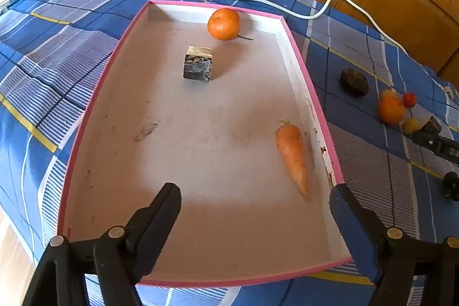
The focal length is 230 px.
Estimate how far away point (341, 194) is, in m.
0.095
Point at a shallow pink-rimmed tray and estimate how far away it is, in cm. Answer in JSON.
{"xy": [315, 102], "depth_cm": 19.6}
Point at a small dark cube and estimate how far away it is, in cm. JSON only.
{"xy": [199, 62], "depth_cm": 18.9}
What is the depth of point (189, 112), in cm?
18.6
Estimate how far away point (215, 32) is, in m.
0.244
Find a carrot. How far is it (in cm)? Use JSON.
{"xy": [292, 154], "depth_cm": 17.0}
